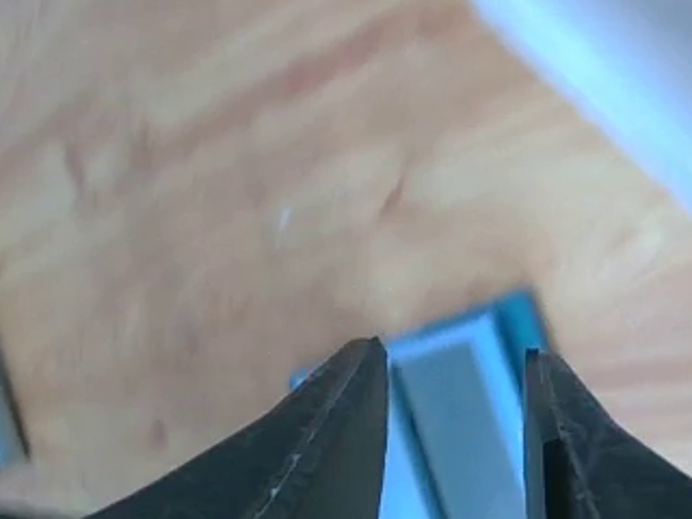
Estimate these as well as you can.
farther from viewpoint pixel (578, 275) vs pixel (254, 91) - pixel (254, 91)
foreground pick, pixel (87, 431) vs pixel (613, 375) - pixel (613, 375)
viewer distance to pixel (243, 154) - 45.0 centimeters
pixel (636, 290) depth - 29.1 centimeters
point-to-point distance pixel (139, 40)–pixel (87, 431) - 27.8 centimeters
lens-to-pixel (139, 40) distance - 50.3 centimeters
